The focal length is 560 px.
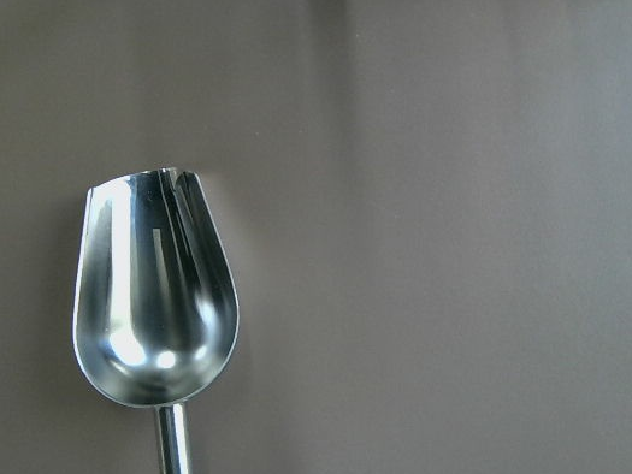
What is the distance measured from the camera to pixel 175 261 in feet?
1.08

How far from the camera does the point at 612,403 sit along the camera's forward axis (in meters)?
0.34

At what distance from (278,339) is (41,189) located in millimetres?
183

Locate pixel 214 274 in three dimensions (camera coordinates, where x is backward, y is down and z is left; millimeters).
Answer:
(-324, 22, 59)

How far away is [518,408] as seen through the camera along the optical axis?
13.40 inches

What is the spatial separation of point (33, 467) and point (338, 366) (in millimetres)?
208

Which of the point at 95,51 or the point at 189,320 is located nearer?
the point at 189,320

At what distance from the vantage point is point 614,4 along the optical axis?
13.89 inches

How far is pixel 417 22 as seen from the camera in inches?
14.07

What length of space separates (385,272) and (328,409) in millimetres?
93

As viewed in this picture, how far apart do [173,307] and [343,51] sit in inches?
7.55

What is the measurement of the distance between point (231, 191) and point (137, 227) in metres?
0.06

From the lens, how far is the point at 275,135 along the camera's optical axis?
0.36 m

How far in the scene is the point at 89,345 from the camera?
12.38 inches

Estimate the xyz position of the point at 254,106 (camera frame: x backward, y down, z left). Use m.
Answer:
(-0.359, -0.083, 0.039)

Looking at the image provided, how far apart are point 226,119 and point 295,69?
0.05m

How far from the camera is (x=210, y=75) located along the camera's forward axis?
0.36 m

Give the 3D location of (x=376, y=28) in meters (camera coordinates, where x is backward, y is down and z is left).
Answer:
(-0.358, -0.132, -0.038)

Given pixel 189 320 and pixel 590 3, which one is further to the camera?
pixel 590 3

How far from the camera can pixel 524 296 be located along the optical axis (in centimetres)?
34.4

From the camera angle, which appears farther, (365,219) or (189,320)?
(365,219)
